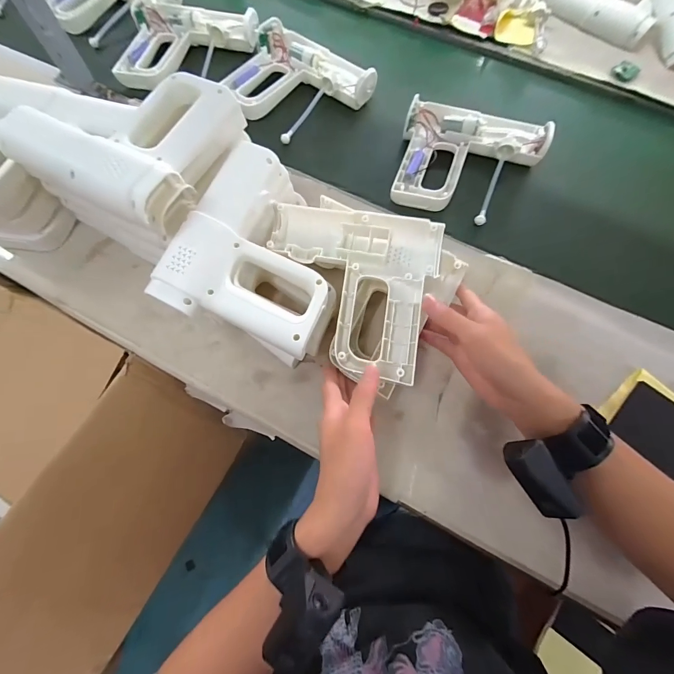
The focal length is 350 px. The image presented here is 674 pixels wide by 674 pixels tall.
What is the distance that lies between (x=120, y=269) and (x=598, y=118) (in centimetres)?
84.8

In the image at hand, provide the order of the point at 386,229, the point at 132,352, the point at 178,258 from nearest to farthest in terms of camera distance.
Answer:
1. the point at 178,258
2. the point at 386,229
3. the point at 132,352

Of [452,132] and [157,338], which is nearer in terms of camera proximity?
[157,338]

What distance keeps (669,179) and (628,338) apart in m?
0.462

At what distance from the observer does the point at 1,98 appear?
416mm

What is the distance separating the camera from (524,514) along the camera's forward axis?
0.364 m

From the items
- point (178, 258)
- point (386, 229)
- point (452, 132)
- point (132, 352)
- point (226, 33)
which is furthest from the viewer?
point (226, 33)

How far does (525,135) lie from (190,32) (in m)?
0.599

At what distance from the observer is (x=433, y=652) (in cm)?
34.4

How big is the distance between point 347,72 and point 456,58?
0.241 meters

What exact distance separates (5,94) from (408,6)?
66.8 cm

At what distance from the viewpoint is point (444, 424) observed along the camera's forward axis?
1.347 ft

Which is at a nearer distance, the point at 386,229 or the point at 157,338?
the point at 386,229

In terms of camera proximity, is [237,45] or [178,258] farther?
[237,45]

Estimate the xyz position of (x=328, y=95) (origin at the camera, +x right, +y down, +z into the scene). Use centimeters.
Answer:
(-1.3, -39.9, 57.2)

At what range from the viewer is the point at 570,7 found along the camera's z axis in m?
0.615

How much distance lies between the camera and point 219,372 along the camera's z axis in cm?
43.7

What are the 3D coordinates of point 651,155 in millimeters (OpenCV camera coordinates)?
(585, -337, 643)

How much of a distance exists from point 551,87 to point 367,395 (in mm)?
700

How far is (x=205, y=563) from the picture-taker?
1033 mm

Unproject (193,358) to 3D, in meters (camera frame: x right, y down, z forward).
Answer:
(-0.184, 0.027, 0.444)

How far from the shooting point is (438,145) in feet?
1.720

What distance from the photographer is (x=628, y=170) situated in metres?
0.677
